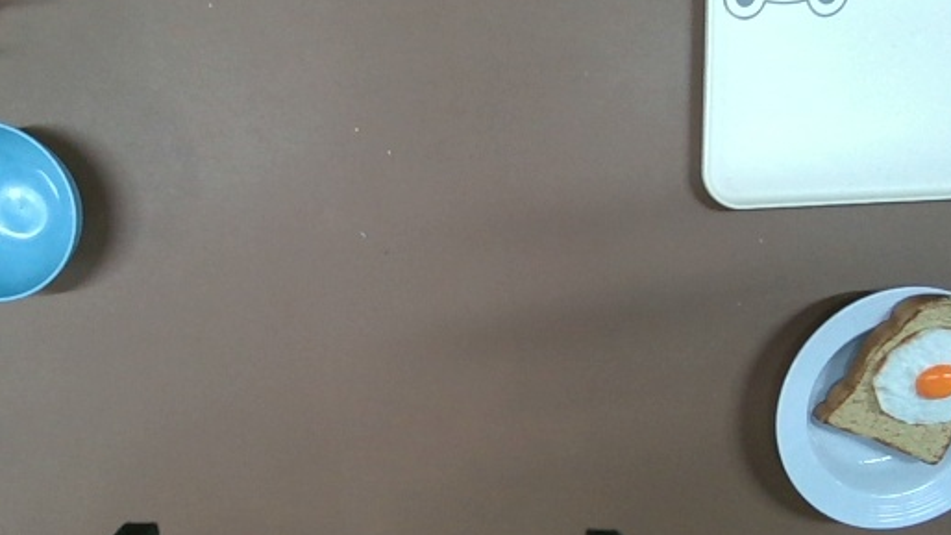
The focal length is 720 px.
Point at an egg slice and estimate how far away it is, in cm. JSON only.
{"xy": [937, 374], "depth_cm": 59.2}
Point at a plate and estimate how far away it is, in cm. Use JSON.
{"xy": [863, 484], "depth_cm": 64.0}
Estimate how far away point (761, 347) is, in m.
0.637
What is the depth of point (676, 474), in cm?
65.4
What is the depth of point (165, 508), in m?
0.635
